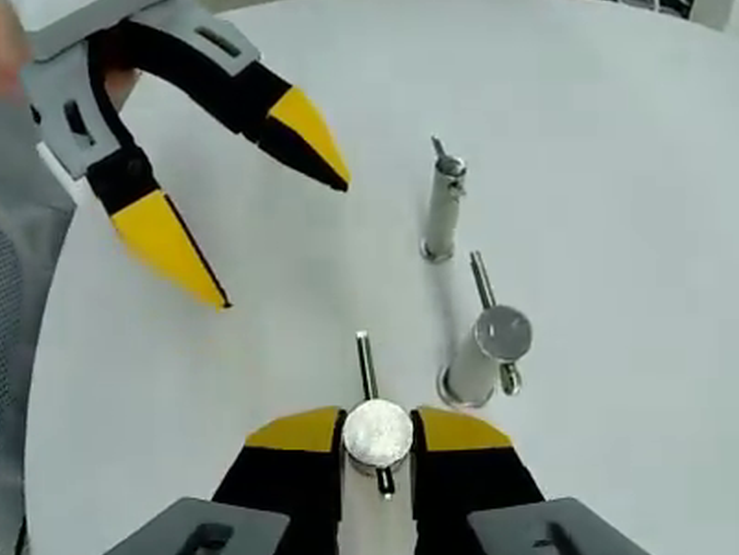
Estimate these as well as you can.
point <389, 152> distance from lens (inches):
9.7
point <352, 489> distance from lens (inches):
5.9
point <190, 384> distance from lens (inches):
6.8
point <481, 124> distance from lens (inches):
10.2
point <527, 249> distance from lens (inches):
8.1
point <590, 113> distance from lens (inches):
10.5
